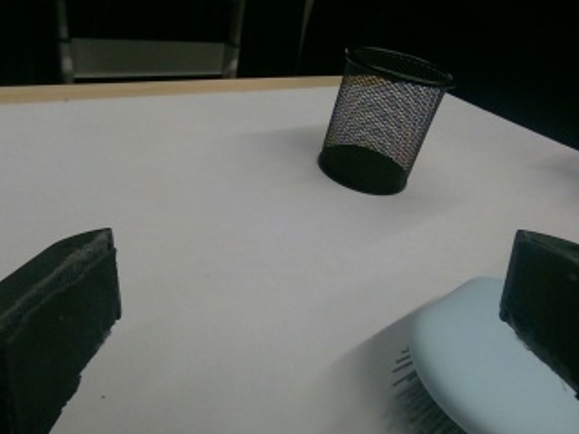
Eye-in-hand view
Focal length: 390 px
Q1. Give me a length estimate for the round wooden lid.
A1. I can't tell, because I don't see any round wooden lid.

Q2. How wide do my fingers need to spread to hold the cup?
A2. It's about 7.7 centimeters across.

